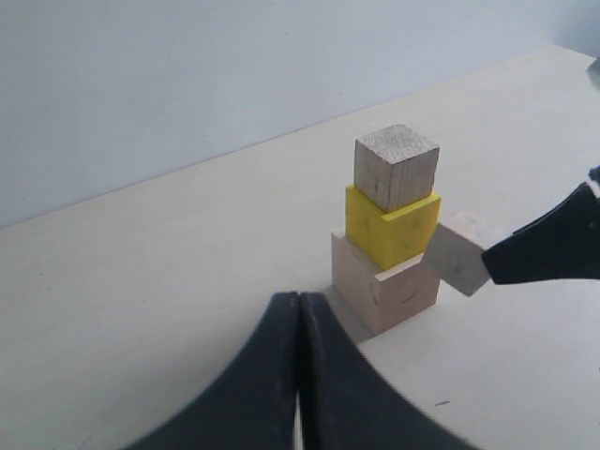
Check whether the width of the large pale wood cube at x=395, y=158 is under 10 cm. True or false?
True.

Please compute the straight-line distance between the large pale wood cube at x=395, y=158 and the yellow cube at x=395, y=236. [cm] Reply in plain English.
Estimated: 6.7 cm.

